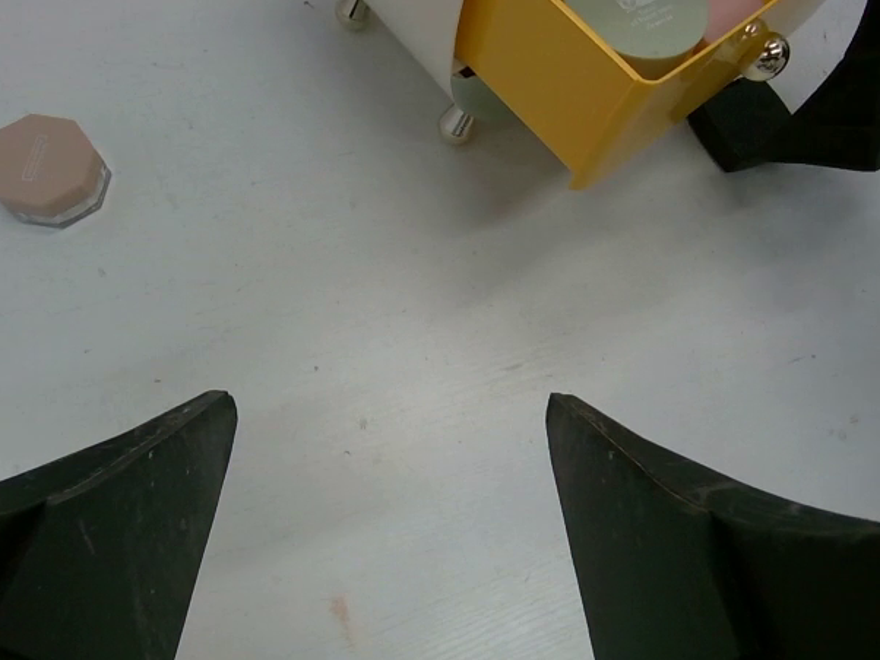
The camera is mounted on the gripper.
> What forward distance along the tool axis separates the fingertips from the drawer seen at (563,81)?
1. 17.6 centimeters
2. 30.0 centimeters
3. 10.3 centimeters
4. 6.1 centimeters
1
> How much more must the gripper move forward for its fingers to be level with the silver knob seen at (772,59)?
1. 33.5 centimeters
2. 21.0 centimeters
2
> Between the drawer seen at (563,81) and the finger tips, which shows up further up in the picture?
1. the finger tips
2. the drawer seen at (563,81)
2
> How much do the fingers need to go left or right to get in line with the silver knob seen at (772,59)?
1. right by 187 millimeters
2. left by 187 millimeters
1
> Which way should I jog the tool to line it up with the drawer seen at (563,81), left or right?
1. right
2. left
1
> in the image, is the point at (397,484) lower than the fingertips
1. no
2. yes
2
